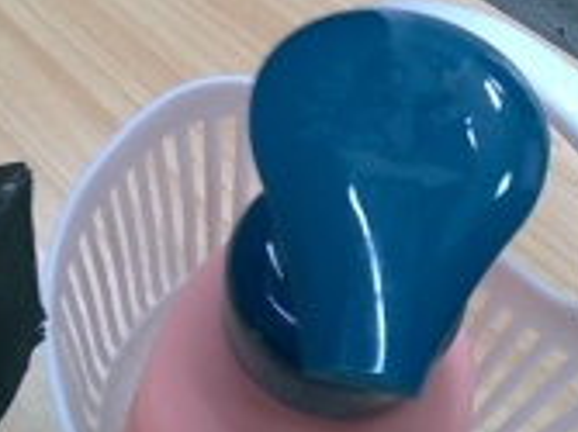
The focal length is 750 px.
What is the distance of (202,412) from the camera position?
0.133 meters

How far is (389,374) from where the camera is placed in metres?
0.067

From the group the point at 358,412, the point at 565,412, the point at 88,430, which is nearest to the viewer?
the point at 358,412

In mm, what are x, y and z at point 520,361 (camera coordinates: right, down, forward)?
(52, 32, 175)

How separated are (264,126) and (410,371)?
0.030 metres

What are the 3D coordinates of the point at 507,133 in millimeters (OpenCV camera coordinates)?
(23, -9, 80)

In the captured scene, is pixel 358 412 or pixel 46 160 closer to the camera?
pixel 358 412

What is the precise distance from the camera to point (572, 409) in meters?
0.172

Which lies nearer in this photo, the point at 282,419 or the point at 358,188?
the point at 358,188

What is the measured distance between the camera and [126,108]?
0.290 metres

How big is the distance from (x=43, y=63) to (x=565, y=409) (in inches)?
9.06

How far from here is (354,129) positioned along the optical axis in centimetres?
7.8

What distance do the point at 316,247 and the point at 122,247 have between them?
119mm

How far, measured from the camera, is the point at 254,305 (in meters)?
0.110

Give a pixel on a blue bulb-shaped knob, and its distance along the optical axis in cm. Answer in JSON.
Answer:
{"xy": [389, 205], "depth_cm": 7.4}

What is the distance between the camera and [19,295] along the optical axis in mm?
87

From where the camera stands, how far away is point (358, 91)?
81 millimetres

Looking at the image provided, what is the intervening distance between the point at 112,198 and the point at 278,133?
10.0 cm

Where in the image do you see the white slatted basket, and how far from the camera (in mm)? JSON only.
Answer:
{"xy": [126, 202], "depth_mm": 177}
